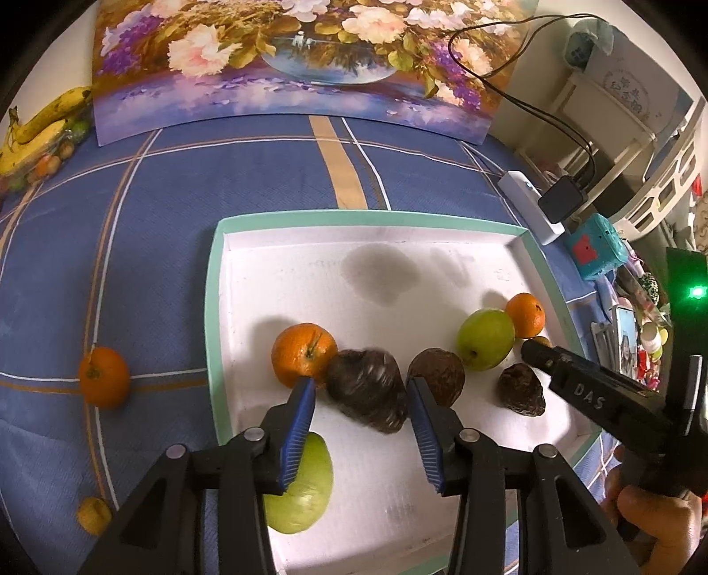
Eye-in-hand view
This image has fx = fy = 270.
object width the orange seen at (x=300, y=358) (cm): 3
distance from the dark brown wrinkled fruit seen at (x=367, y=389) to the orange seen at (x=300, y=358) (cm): 4
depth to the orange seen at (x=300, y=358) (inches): 5
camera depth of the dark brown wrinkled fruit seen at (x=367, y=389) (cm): 12
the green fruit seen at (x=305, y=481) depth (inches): 4
